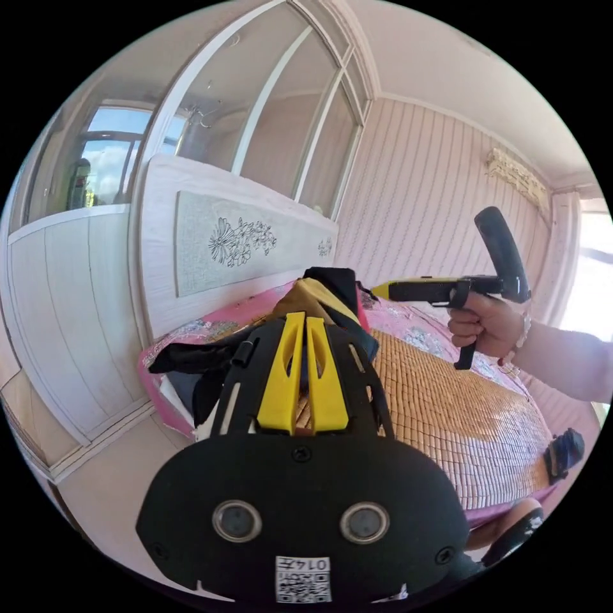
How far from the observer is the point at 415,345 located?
39.06 inches

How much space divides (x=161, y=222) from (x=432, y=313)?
2.327 meters

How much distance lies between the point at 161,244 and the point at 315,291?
20.16 inches

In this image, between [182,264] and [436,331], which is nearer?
[182,264]

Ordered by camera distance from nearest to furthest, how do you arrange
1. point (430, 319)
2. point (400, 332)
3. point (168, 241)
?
point (168, 241) < point (400, 332) < point (430, 319)

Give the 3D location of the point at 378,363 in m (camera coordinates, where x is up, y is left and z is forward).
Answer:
(-0.213, -0.298, 0.705)

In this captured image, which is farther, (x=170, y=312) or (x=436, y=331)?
(x=436, y=331)

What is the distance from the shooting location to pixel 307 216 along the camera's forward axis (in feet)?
3.725

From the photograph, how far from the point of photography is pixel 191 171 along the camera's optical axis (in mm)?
373

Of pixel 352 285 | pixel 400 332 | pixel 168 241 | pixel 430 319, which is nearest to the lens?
pixel 168 241

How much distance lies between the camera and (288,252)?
109.6cm

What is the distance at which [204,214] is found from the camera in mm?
488

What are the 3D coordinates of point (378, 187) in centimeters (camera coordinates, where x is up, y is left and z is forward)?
(130.3, -73.5, 151.1)

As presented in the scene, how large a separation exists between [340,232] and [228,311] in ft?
5.391

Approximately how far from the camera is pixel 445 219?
138.2cm

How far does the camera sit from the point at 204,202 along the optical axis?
0.467 meters

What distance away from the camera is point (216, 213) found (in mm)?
535

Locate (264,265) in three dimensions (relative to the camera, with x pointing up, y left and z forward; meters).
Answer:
(0.253, 0.235, 0.917)

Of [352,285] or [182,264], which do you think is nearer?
[182,264]

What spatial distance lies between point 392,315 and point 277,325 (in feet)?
4.657

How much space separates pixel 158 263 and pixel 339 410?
598 mm

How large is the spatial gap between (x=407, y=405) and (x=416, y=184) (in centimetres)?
196.6

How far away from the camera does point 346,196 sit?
1693mm
